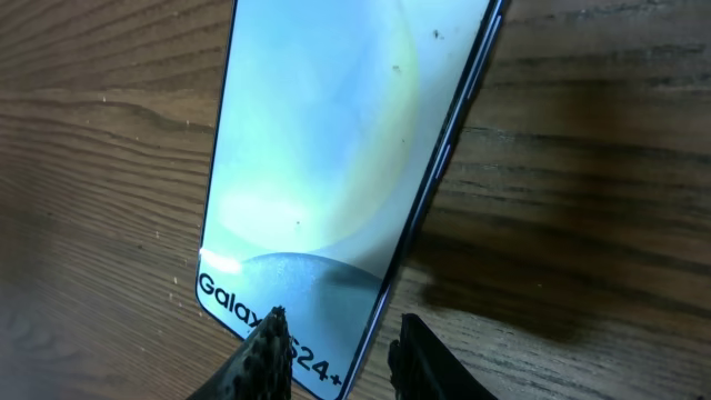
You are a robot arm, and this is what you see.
**Question:** Which is the more distant of point (398,43) and point (360,348)?
**Answer:** point (360,348)

**Question:** Tell me the distance from the viewpoint to point (608,315). Give it in inches. Just the number.
**Answer:** 3.4

**Question:** Which is nearer to us in this shot, point (309,189) or point (697,302)?
**Answer:** point (697,302)

**Question:** Does the gap between the lens and point (558,283) exceed 2.4 inches? True or false?
**Answer:** True.

**Question:** What's the depth to point (363,373), in inches? Just the number.
**Answer:** 5.0

**Question:** How far from point (309,189) is point (608,315), in inches? Just the number.
**Answer:** 3.3

**Question:** In three-dimensional space, how far apart are point (697,302) and point (363,373), in inches? Just the number.
**Answer:** 3.7

